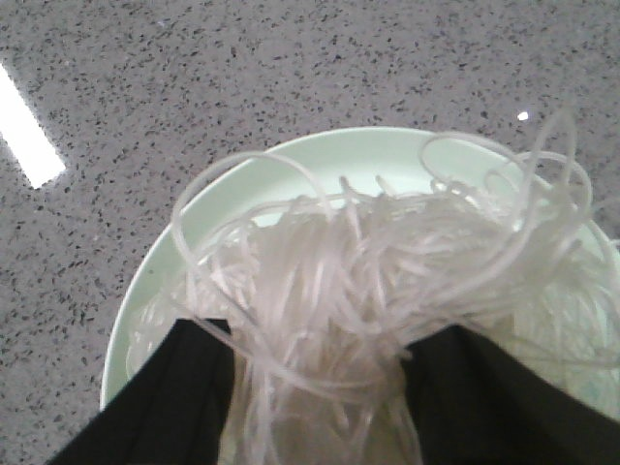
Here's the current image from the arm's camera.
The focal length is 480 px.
- the spot at (308,414) compared to the plate at (291,155), nearer: The spot at (308,414)
- d(the spot at (565,355), the vermicelli at (367,262)): 67 millimetres
- closest to lens, the spot at (154,365) or the spot at (590,234): The spot at (154,365)
- the plate at (291,155) ↔ the spot at (154,365) distance: 120 millimetres
- the spot at (52,126)–the spot at (563,272) distance: 219 millimetres
- camera depth of the vermicelli at (367,262): 114 millimetres
- distance from the spot at (590,234) to the spot at (36,121): 240 millimetres
